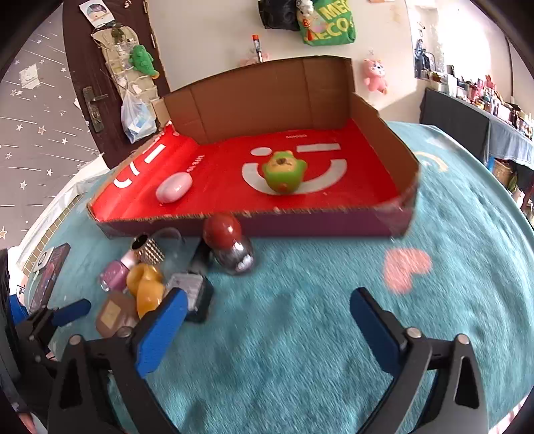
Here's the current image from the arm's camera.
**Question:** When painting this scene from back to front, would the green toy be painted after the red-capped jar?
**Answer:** No

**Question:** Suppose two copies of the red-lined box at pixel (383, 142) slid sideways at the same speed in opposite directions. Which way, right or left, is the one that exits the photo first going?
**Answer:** Right

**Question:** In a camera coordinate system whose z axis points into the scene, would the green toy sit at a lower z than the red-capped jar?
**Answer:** No

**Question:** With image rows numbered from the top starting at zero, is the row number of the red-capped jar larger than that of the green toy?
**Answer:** Yes

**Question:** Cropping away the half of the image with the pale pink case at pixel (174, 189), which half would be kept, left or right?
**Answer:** Right

